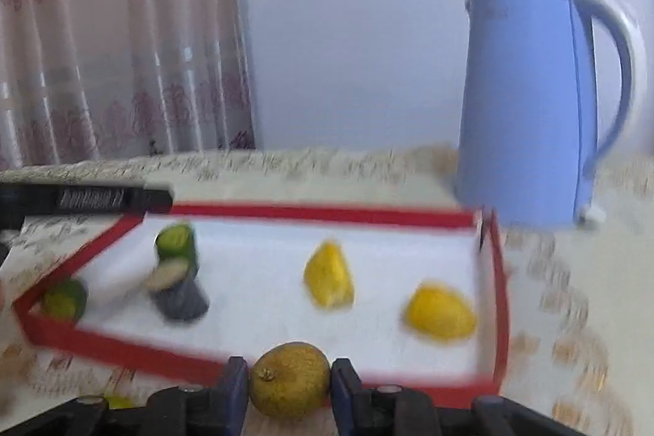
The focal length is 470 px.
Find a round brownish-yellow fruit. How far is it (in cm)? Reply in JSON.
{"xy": [291, 380], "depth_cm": 12.7}
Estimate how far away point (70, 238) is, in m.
0.47
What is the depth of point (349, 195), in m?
0.51
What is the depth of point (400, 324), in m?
0.29
